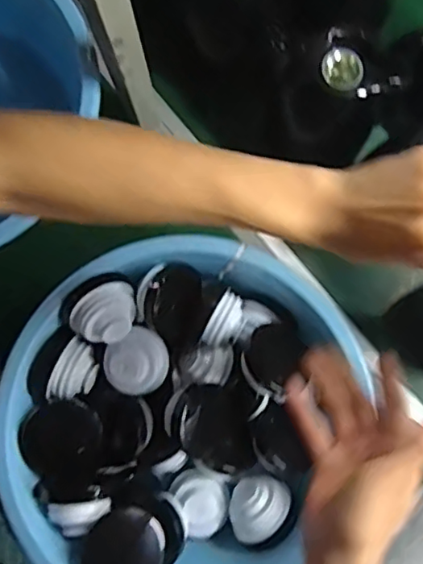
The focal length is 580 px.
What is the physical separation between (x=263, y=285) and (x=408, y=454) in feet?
0.976

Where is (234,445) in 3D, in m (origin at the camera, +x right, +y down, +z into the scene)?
(0.026, 0.182, 0.669)

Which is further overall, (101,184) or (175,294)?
(175,294)

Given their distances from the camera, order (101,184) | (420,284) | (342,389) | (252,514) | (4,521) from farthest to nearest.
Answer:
(420,284) → (252,514) → (4,521) → (342,389) → (101,184)

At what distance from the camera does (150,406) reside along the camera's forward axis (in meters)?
0.638

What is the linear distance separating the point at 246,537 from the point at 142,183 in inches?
17.15

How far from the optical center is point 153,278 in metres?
0.604

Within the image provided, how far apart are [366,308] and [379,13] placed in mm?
356

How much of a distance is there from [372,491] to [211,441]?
11.97 inches

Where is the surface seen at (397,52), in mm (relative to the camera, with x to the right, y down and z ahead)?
(198, -244, 600)

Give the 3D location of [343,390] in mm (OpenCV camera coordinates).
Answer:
(102, 83, 453)

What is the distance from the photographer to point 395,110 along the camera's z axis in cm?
62.1

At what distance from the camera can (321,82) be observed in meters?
0.585

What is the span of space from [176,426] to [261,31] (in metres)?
0.441

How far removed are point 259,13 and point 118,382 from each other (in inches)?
16.95

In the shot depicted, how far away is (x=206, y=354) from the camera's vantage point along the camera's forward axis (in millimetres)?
646

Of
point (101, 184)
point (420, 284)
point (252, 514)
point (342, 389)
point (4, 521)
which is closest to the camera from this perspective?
point (101, 184)

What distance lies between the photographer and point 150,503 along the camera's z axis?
641 mm

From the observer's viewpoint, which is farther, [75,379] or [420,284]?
[420,284]

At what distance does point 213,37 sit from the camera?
26.07 inches

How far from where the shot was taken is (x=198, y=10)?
0.643 m

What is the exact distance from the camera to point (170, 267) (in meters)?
0.606
